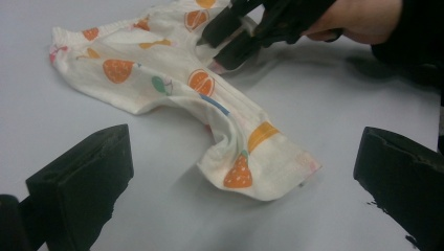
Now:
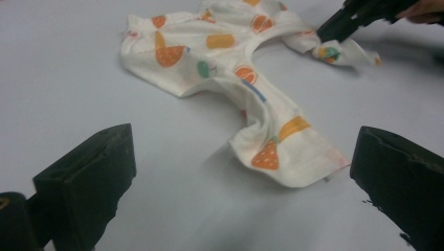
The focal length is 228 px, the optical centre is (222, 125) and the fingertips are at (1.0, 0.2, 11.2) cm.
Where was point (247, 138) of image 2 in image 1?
[216, 157]
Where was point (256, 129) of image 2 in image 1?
[224, 146]
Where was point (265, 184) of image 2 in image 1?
[241, 201]
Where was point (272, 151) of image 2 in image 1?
[243, 167]
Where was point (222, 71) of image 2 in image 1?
[178, 86]
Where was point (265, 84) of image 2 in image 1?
[224, 87]
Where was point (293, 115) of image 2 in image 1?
[259, 121]
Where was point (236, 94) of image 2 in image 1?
[196, 110]
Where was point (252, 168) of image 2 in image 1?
[225, 189]
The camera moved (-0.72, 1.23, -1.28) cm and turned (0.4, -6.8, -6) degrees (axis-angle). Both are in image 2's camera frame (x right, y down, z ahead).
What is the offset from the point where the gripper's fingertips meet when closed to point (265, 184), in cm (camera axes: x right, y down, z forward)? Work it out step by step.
Match in image 1: (241, 201)
Lens distortion: small
With the camera's turn undone = (241, 201) rotated by (-0.4, 6.8, 6) degrees = (260, 207)
Parallax in y = 207 - 184 = 23 px
Pixels from centre = 207 - 125 = 82 px
Depth = (focal length × move down - pixels from centre × move ahead) / parallax = (228 × 1.23 - 82 × (-1.28)) / 23 = (280.44 - (-104.96)) / 23 = 385.4 / 23 = 16.8 cm
Right of the camera = (x - centre x) × depth / focal length = (265 - 222) × 16.8 / 228 = 3.2 cm
Down from the camera = (y - centre y) × depth / focal length = (184 - 125) × 16.8 / 228 = 4.3 cm
Offset = (right, down, depth) - fingertips = (3.2, 4.3, 16.8) - (1.0, 0.2, 11.2) = (2.2, 4.1, 5.6) cm
Is that point where the fingertips would close? no
